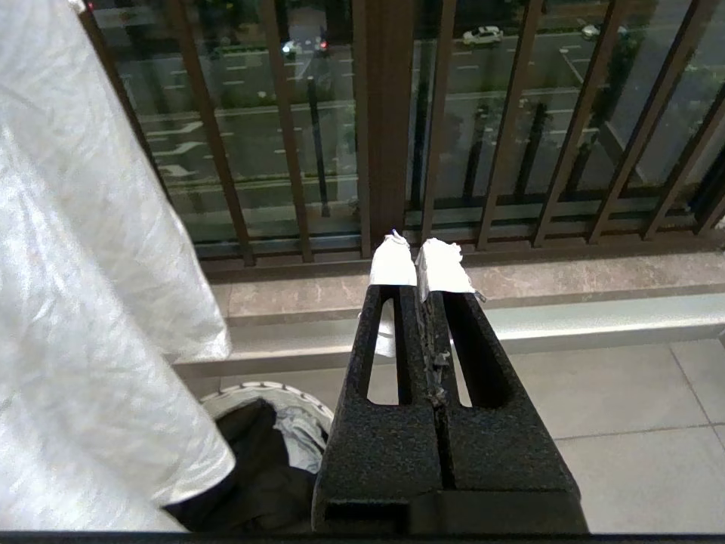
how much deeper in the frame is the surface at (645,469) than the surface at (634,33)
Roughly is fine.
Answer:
The surface at (645,469) is farther by 27 centimeters.
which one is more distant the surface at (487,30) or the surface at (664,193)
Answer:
I'd go with the surface at (664,193).
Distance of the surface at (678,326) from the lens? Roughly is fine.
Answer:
125 centimeters, roughly.
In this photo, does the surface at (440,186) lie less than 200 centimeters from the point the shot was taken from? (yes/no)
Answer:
yes
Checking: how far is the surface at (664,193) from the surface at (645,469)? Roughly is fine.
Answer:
I'd say 63 centimeters.
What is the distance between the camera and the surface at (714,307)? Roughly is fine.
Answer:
I'd estimate 121 centimeters.
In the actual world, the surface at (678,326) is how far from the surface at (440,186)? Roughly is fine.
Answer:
Approximately 75 centimeters.
